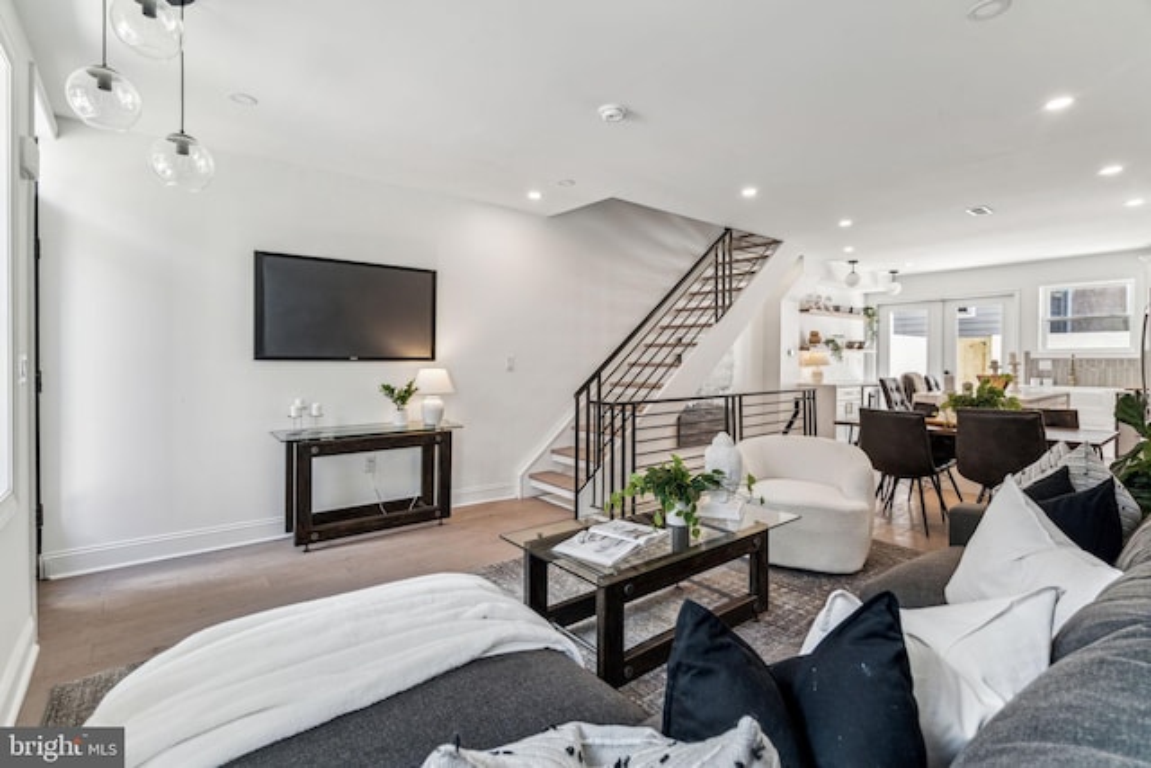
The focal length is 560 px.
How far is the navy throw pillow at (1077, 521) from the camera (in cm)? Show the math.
Endpoints: (1087, 489), (1112, 564)
Real span ~ 23.2 cm
Apparent span = sqrt((1112 - 1087)**2 + (564 - 489)**2) = 79 px
Depth = focal length * real span / apparent span = 560 * 23.2 / 79 = 164.5 cm
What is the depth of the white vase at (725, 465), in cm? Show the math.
Endpoints: (725, 431), (725, 490)
Real span ~ 29.1 cm
Apparent span = 490 - 431 = 59 px
Depth = focal length * real span / apparent span = 560 * 29.1 / 59 = 276.2 cm
